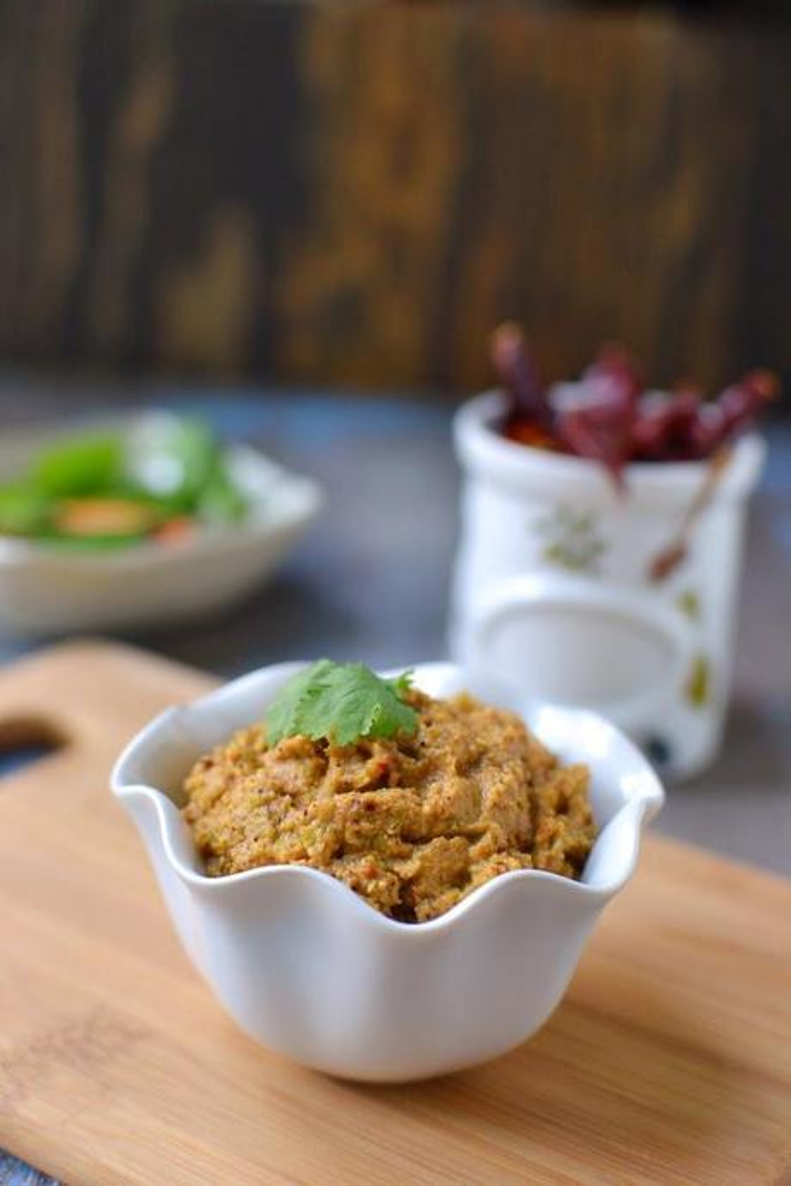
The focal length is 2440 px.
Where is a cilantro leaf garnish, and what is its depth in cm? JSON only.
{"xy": [341, 705], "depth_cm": 49.0}
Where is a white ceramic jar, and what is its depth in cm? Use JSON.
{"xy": [602, 585], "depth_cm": 64.0}
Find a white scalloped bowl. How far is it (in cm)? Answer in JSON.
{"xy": [360, 953], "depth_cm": 46.1}
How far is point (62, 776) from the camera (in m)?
0.612
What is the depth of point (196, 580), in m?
0.741
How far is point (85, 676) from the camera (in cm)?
67.4
